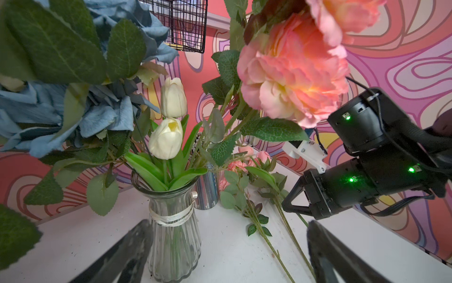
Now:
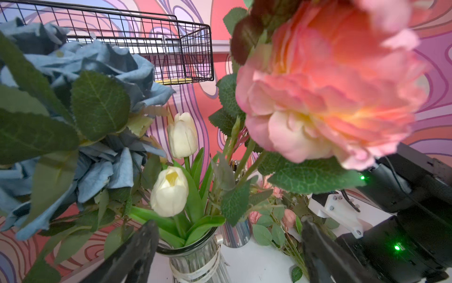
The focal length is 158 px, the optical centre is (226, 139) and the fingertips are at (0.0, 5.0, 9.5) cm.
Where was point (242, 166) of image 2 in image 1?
[228, 126]
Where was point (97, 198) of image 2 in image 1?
[101, 135]
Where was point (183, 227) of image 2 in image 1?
[168, 175]
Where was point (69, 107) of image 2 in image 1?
[104, 46]
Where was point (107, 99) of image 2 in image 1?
[131, 46]
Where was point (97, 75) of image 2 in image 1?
[131, 24]
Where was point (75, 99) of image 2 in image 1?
[111, 40]
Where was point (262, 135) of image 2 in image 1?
[253, 97]
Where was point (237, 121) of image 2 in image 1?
[232, 88]
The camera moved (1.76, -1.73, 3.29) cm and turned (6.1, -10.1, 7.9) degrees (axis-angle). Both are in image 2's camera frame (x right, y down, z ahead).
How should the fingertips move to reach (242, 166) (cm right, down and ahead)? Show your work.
Same point in image 1: (228, 126)
Lens distortion: small, but non-square pixels can throw off triangulation
Depth ≈ 11.3 cm
Right of the camera = (x - centre x) · depth / focal length = (242 - 226) · 11.3 / 158 = 1.1 cm
Down from the camera = (y - centre y) · depth / focal length = (166 - 139) · 11.3 / 158 = 1.9 cm
Offset = (right, down, depth) - fingertips = (1.1, 1.9, 11.3) - (0.0, 5.0, 9.5) = (1.1, -3.1, 1.8) cm
Between the fingers? no
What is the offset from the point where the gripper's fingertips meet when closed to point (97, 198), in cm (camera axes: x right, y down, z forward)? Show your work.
Same point in image 1: (101, 135)
Lens distortion: small
Corrected for the turn = (101, 135) rotated by (-6.1, 10.1, -7.9) degrees = (142, 165)
Parallax in x = 142 - 97 = 45 px
Pixels from centre = 142 - 226 = -84 px
Depth = (focal length · move right - pixels from centre · move ahead) / parallax = (158 · 1.76 - (-84) · 3.29) / 45 = (278.08 - (-276.36)) / 45 = 554.44 / 45 = 12.3 cm
Right of the camera ≈ -10.1 cm
Down from the camera ≈ 4.4 cm
Offset = (right, down, depth) - fingertips = (-10.1, 4.4, 12.3) - (0.0, 5.0, 9.5) = (-10.1, -0.6, 2.8) cm
Between the fingers? no
